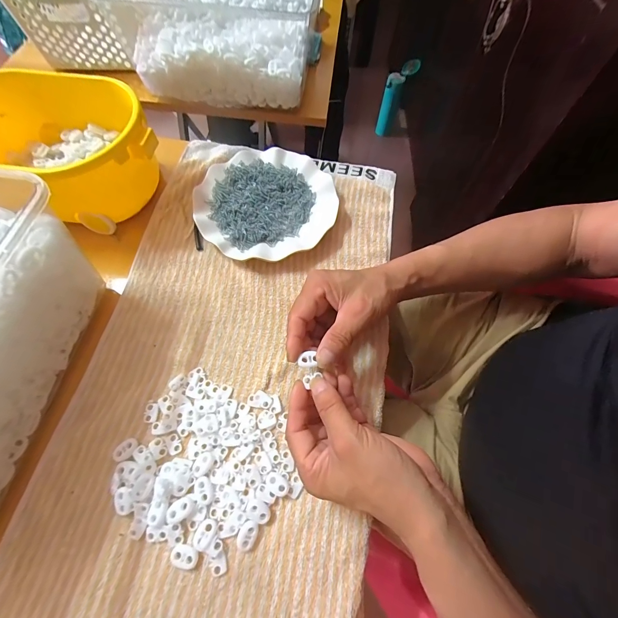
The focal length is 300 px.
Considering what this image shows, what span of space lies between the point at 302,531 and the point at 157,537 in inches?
4.85

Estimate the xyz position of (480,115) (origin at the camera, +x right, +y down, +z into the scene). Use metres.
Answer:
(0.646, -0.728, 1.149)

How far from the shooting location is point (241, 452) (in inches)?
11.29

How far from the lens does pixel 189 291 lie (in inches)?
14.31

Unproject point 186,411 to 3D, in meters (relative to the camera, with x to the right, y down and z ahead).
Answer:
(-0.121, 0.101, 0.301)

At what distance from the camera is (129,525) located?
26.4cm

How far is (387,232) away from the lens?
1.317 ft

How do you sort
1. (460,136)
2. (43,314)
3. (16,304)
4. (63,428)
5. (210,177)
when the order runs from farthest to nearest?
(460,136) > (210,177) > (63,428) > (43,314) > (16,304)

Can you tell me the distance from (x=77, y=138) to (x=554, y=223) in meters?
0.60

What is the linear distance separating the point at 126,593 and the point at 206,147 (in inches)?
20.79

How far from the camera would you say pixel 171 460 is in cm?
28.4

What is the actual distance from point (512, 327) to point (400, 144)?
1204mm

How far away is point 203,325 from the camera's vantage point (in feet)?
1.13

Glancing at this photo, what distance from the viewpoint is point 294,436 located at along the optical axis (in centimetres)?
25.5

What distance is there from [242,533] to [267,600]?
5.3cm

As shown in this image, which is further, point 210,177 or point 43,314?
point 210,177

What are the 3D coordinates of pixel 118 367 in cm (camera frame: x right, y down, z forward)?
(-20.2, 6.2, 32.3)

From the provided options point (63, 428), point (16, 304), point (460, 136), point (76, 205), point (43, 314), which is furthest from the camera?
point (460, 136)

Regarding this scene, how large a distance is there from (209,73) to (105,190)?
0.25 meters

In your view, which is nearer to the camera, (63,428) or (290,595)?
(290,595)

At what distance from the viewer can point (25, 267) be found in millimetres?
244

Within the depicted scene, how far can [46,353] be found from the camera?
0.28m

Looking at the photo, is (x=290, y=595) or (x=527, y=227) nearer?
(x=290, y=595)
